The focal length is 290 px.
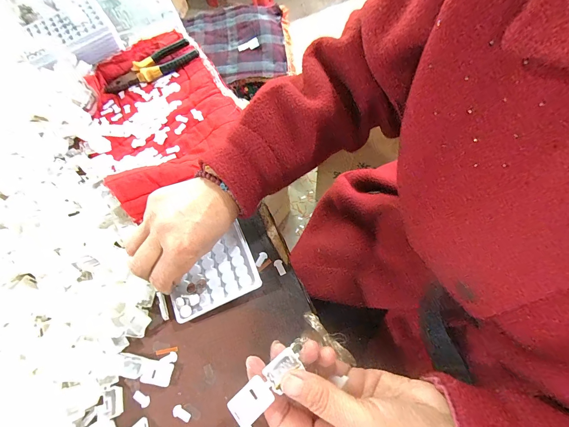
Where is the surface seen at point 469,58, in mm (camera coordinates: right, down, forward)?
(121, -102, 192)

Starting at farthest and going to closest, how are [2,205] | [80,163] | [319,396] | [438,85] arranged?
[80,163] > [2,205] > [438,85] > [319,396]

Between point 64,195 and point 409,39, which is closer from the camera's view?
point 409,39

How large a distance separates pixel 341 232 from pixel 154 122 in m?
0.308

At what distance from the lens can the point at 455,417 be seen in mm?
181

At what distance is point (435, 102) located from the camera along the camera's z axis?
221mm

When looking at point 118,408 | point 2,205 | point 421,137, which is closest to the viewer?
point 421,137

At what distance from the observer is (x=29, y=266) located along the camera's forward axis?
32.1cm

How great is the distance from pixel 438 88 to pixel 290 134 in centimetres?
12.6

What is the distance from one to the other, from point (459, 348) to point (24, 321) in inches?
17.48

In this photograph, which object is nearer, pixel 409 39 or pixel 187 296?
pixel 409 39

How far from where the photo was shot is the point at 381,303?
35.8 cm

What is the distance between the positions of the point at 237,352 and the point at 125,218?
0.198 m

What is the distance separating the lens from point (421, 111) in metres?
0.232

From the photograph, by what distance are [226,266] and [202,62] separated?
328mm

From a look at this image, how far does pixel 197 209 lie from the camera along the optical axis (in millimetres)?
264

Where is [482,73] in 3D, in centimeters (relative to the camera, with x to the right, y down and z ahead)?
(13.0, -9.1, 19.2)

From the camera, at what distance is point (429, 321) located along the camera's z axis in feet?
1.057

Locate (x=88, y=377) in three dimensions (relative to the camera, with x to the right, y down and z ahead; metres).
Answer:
(-0.185, 0.155, 0.277)

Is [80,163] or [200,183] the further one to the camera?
[80,163]

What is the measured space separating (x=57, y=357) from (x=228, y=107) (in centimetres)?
35.0

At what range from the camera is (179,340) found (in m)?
0.304

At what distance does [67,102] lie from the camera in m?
0.390
